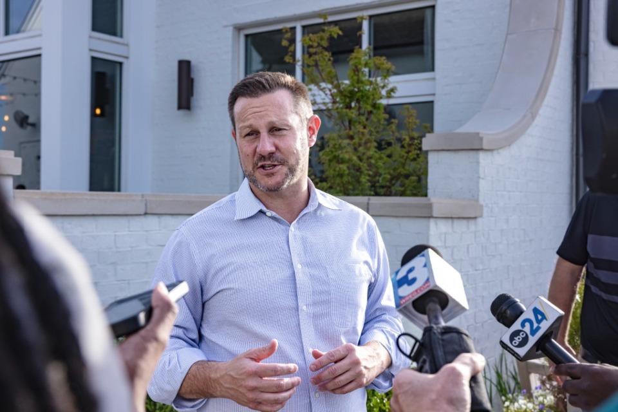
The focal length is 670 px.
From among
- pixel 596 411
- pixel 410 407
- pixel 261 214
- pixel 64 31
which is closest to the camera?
pixel 596 411

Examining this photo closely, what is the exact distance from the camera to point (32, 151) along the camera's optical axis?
9.03 meters

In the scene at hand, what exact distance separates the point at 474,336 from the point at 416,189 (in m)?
1.72

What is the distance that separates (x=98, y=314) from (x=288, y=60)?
745cm

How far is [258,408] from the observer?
2037 millimetres

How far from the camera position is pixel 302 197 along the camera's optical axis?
254cm

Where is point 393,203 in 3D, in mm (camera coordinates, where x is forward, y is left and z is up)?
(4984, -621, 21)

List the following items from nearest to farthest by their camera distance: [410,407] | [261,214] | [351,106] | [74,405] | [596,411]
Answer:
[74,405] < [596,411] < [410,407] < [261,214] < [351,106]

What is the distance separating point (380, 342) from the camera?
7.77ft

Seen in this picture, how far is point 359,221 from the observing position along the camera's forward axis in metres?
2.59

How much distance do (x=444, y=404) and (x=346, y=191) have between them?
5.32 metres

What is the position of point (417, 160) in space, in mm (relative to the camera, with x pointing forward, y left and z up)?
(6887, -1108, 464)

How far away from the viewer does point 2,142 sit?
9.38m

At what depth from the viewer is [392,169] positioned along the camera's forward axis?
22.2 ft

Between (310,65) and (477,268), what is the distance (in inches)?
137

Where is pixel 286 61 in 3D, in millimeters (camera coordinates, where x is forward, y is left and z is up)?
(8375, 284, 1795)

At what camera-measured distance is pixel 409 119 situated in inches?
284

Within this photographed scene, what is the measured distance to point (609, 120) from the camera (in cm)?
96

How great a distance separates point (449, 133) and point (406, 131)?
6.14 ft

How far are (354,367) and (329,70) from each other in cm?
556

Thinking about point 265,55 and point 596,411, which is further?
point 265,55

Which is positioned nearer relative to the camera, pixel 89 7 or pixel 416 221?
pixel 416 221

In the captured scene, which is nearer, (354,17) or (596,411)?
(596,411)
